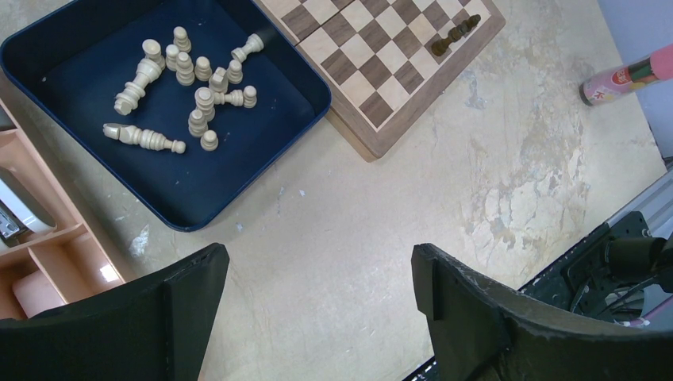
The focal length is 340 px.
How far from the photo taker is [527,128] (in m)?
0.48

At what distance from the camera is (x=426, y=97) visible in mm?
396

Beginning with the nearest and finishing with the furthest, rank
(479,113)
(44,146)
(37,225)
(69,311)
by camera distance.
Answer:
(69,311) < (37,225) < (44,146) < (479,113)

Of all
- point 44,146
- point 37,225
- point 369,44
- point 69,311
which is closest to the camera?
point 69,311

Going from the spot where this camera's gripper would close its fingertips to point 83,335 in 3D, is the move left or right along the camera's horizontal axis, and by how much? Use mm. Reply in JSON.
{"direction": "left", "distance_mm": 41}

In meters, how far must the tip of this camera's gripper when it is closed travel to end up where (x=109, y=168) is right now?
0.19

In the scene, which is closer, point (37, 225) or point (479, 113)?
point (37, 225)

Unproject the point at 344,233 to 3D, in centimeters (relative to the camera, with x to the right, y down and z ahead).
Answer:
(0.3, 4.3, 36.6)

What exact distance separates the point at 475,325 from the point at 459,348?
0.02m

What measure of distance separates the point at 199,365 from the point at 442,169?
0.36 metres

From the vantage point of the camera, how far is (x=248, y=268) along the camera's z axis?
12.86 inches

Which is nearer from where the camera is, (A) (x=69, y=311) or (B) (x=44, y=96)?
(A) (x=69, y=311)

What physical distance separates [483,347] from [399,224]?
0.31 metres

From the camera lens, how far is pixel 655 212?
1.844 ft

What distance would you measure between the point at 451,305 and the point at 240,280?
0.26 m

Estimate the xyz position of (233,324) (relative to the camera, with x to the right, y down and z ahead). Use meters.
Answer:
(-0.100, 0.121, 0.316)

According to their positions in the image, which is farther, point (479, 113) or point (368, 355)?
point (479, 113)

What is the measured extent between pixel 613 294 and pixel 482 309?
561 millimetres

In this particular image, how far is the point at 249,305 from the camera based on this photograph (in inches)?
12.74

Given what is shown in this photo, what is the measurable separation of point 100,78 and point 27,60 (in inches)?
1.90

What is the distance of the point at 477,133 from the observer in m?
0.45

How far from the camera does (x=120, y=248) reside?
0.953 feet

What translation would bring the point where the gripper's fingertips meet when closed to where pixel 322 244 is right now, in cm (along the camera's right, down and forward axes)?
(-1.2, 2.7, 20.8)

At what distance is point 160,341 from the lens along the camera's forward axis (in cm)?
9.1

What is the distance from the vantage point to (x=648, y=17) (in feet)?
1.87

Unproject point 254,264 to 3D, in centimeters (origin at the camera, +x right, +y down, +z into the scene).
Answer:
(-8.4, 6.8, 32.9)

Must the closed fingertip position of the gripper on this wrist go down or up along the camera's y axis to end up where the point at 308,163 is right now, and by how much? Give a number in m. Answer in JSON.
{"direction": "up", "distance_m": 0.057}
